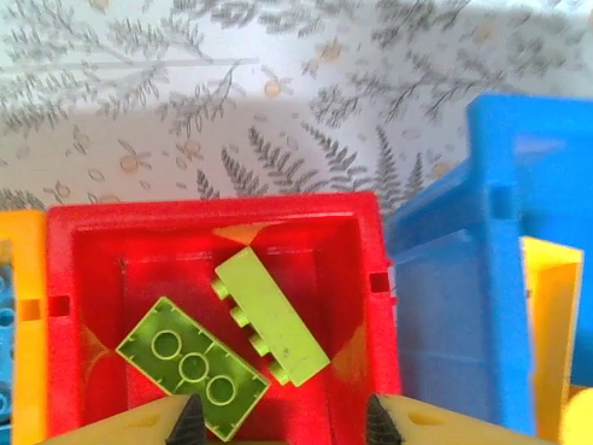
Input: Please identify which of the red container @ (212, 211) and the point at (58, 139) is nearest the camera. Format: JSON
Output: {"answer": "red container @ (212, 211)"}
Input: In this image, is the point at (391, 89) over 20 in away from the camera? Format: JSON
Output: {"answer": false}
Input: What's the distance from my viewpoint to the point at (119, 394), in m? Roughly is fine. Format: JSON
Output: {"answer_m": 0.20}
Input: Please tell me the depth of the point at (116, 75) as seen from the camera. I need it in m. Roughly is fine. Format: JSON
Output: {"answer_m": 0.25}
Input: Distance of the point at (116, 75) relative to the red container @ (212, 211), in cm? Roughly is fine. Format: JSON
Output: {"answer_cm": 13}
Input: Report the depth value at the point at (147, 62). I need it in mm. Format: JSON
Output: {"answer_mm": 258}
